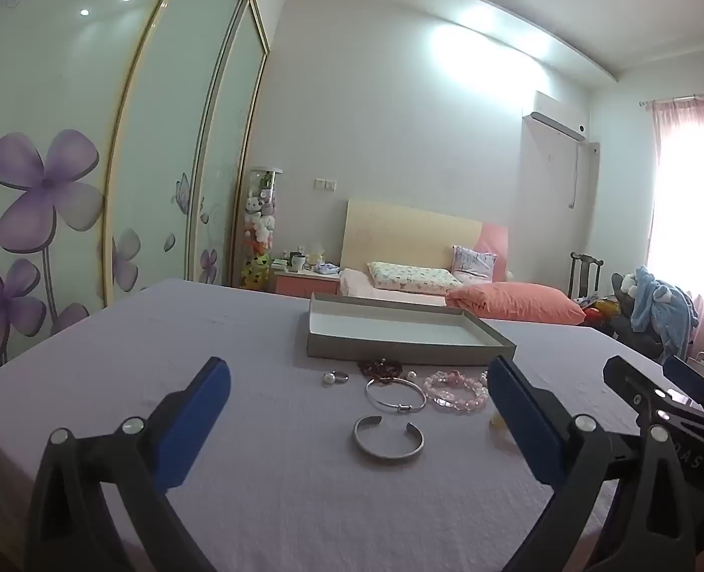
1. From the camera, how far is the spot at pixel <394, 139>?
It's 236 cm away.
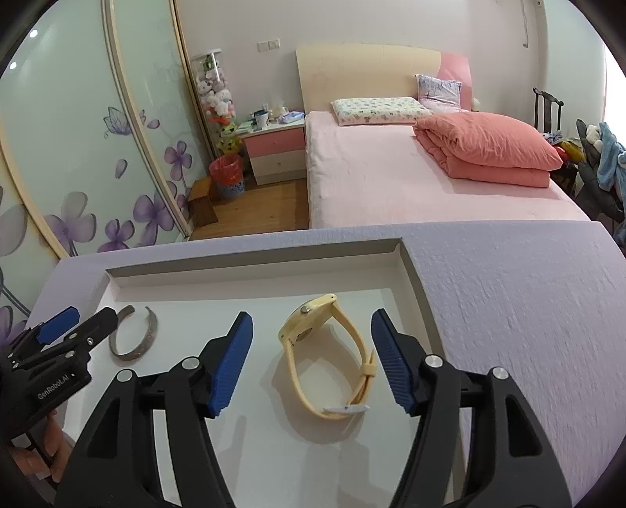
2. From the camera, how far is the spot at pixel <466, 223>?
It's 24 cm away.
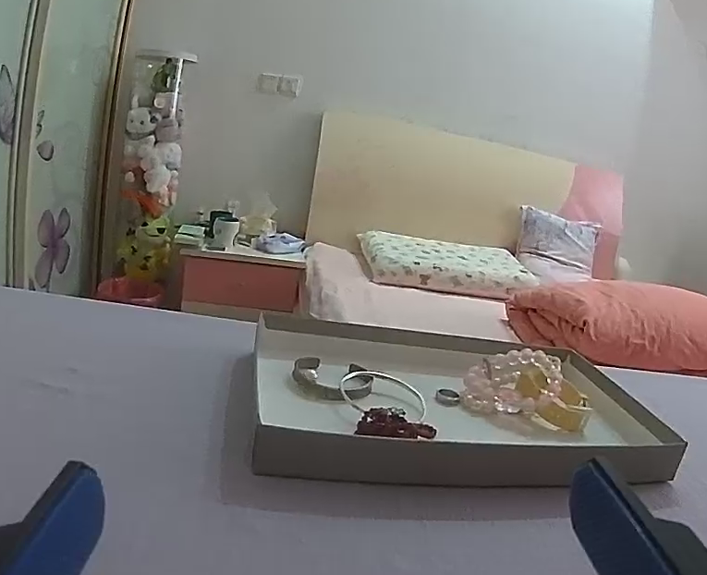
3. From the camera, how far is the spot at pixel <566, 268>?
It's 238 cm away.
